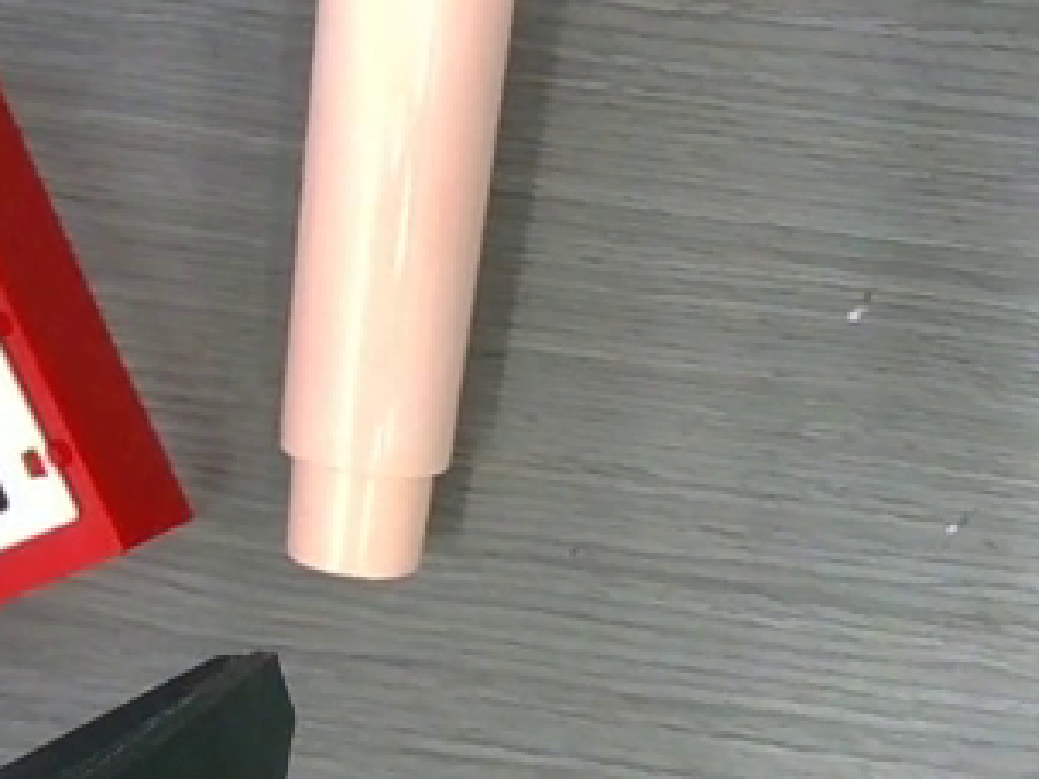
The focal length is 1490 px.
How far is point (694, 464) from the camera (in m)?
0.289
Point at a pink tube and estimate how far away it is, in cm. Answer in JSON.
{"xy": [409, 97], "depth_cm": 25.0}
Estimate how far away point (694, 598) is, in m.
0.294
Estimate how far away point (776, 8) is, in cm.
27.3
